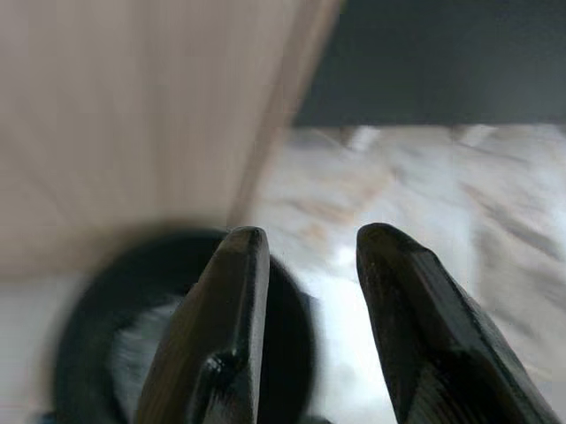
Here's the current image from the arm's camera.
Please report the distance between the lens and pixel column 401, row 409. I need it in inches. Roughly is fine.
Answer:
3 inches.
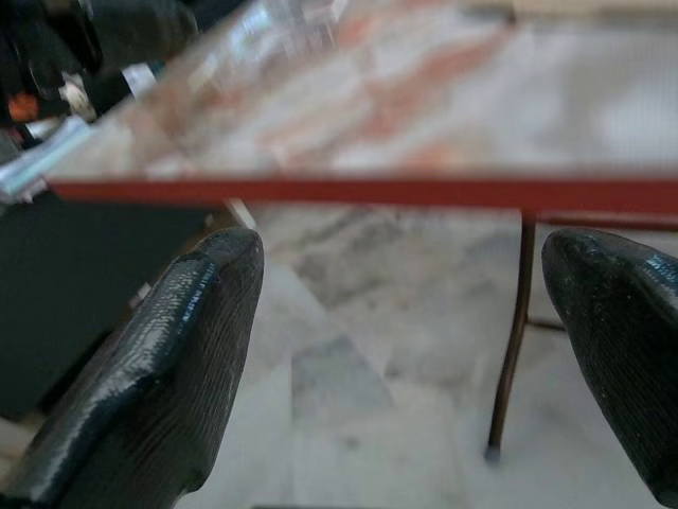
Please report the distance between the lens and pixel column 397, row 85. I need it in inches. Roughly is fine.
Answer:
8 inches.
